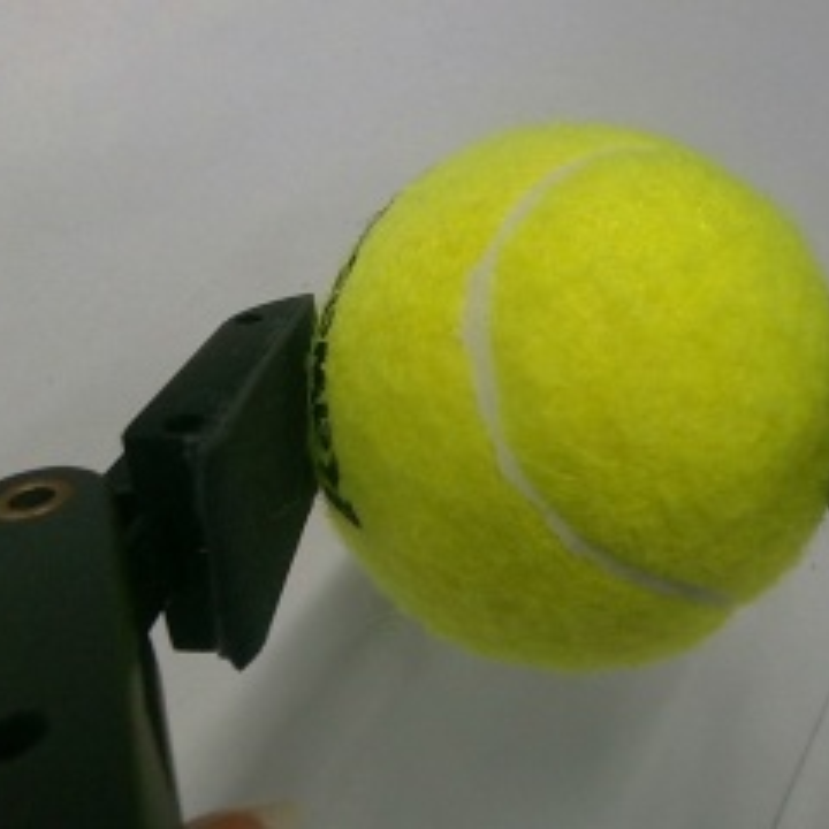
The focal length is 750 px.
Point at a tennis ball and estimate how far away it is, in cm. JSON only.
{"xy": [582, 388], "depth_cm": 7.8}
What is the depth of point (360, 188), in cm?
19.0
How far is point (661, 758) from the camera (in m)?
0.147
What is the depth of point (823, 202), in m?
0.228
